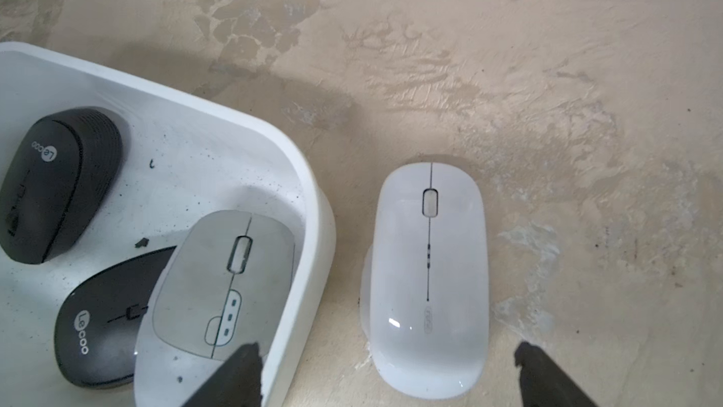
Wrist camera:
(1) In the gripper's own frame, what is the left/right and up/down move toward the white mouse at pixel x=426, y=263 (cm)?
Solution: 1.7 cm to the right, 2.2 cm down
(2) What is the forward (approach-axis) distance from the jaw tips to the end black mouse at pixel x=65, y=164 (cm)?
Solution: Approx. 12.4 cm
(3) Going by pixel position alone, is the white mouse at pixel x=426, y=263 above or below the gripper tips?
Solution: Above
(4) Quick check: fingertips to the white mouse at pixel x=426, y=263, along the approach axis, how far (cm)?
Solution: Approx. 6.6 cm
